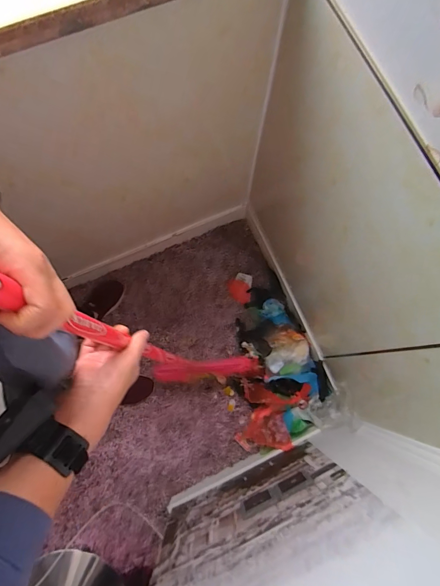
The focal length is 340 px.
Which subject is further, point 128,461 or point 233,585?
point 128,461

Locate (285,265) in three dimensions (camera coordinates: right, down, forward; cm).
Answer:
(23.2, -9.7, 121.8)

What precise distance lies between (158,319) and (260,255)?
446 mm

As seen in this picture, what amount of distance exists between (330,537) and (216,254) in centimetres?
92.3

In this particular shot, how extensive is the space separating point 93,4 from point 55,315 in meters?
0.41

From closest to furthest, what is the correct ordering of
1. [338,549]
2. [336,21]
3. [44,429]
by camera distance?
[44,429] → [336,21] → [338,549]

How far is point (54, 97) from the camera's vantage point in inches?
22.36

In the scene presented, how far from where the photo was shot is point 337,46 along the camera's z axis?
0.48 m

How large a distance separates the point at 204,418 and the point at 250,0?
1.09m

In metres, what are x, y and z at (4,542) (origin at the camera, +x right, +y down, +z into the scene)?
(-0.176, 0.203, 0.278)

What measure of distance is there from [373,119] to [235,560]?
2.487 ft

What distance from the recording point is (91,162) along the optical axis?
74.1 centimetres

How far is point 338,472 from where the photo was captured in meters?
0.76

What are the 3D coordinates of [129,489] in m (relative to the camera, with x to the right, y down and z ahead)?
(-0.295, 0.646, 1.120)

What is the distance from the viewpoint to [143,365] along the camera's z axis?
1191 mm

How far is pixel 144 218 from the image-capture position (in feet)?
3.39

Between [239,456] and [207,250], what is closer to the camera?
[239,456]

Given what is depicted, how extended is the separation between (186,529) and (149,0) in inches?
41.23

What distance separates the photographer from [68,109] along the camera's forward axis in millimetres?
602

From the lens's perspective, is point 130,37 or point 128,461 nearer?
point 130,37

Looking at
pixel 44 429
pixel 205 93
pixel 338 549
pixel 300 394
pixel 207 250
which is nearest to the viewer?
pixel 44 429

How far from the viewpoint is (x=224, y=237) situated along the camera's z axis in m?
1.30

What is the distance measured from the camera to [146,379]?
1173mm
